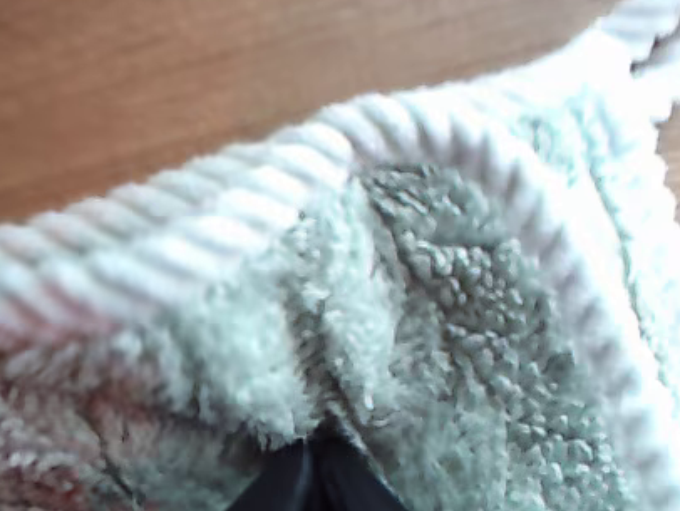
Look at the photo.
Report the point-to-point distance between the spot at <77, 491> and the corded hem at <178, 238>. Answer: approx. 43 millimeters
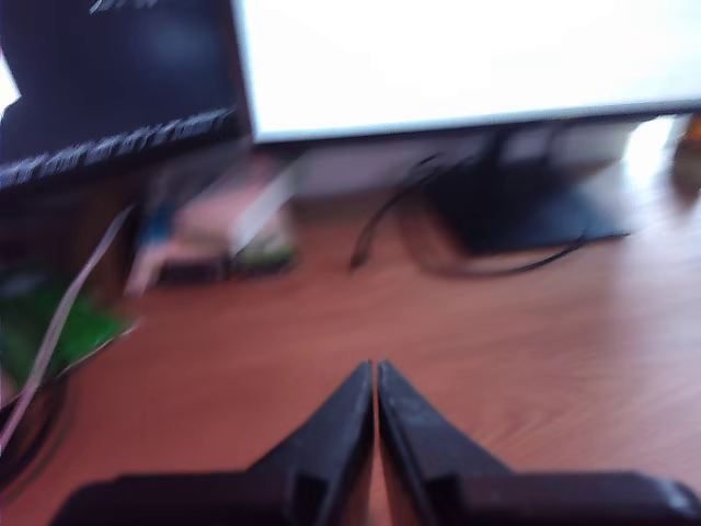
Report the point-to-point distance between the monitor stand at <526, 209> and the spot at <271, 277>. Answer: approx. 286 millimeters
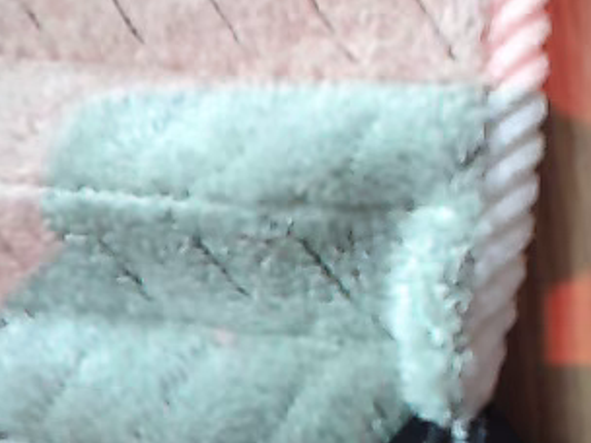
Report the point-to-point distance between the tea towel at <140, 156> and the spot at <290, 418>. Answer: approx. 47 millimeters
